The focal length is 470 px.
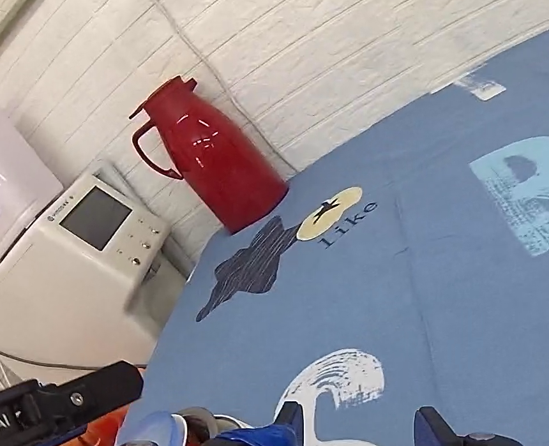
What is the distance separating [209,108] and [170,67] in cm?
13.4

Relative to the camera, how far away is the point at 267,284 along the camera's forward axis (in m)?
0.583

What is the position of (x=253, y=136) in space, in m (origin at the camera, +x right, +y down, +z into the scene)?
(-0.044, -0.166, 0.906)

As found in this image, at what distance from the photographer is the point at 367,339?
0.363 metres

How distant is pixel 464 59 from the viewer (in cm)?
78.0

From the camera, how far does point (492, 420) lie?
227mm

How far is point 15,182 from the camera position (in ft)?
2.632

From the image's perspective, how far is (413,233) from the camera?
0.444 metres

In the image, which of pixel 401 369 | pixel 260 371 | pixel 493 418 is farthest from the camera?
pixel 260 371

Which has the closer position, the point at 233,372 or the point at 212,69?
the point at 233,372

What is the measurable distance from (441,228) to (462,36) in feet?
1.687

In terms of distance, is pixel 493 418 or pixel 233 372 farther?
pixel 233 372

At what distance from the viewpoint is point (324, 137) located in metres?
0.889

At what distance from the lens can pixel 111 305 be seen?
32.53 inches

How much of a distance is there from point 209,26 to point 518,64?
53.3 centimetres

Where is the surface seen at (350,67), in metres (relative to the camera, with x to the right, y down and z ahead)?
(0.126, -0.284, 0.824)

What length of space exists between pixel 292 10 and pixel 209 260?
469mm

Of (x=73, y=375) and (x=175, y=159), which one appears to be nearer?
(x=175, y=159)

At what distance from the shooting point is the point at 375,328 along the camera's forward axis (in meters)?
0.369

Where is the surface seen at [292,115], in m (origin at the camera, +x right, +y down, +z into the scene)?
(0.028, -0.202, 0.880)

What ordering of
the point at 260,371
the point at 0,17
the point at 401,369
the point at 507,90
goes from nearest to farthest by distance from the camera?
the point at 401,369
the point at 260,371
the point at 507,90
the point at 0,17

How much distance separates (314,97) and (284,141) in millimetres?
103

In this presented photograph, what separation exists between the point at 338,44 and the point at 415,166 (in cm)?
35.0
